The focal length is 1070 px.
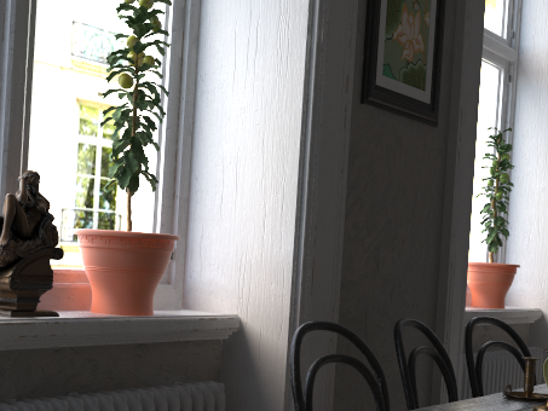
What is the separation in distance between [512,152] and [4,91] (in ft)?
10.6

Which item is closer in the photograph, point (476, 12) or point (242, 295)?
point (242, 295)

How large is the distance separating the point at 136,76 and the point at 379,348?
47.4 inches

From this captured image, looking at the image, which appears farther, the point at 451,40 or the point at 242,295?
the point at 451,40

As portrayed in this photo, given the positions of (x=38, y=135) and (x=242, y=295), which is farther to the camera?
(x=38, y=135)

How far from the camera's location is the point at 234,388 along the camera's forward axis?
296 centimetres

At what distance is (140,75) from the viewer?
8.84 feet

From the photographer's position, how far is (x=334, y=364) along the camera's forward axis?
9.93 feet

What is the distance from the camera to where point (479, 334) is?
4573mm

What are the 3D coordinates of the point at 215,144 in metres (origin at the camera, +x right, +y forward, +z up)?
(-0.16, 3.06, 0.17)

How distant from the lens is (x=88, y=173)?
7.94m

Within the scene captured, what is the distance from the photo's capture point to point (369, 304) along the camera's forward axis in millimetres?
3266

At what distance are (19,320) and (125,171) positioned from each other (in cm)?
56

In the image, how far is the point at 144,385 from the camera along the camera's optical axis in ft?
8.91

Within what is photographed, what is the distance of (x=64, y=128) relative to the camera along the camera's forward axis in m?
7.73

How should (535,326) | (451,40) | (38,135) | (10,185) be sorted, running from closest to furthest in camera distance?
(10,185), (451,40), (535,326), (38,135)

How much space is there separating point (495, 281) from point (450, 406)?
2.15 metres

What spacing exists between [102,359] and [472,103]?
1807 millimetres

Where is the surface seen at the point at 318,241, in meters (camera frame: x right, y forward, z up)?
(0.12, 2.95, -0.10)

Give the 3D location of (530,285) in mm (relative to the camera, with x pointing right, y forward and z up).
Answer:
(1229, 5106, -386)

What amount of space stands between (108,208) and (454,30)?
4.82m

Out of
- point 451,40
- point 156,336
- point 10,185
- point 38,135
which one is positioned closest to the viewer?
point 10,185

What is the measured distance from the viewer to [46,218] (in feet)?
8.00
